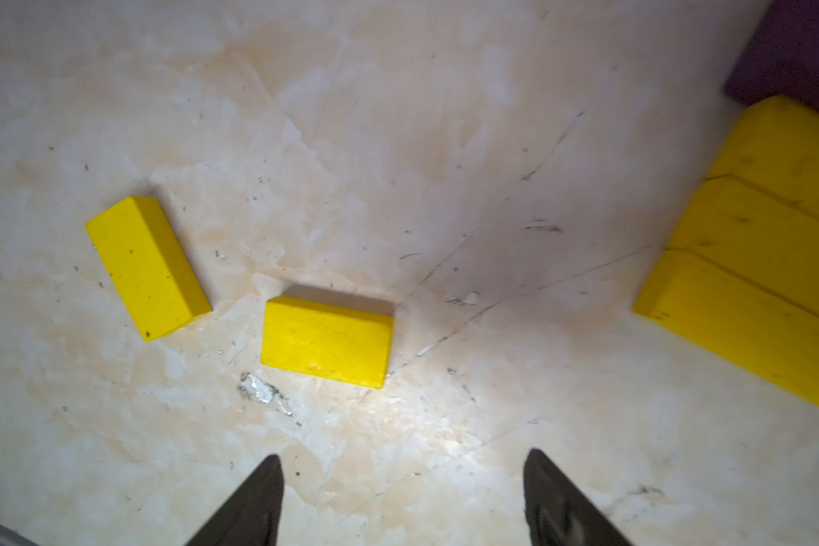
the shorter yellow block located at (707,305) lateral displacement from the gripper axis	13 cm right
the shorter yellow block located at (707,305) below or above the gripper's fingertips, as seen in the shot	above
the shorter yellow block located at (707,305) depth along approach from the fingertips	6 cm
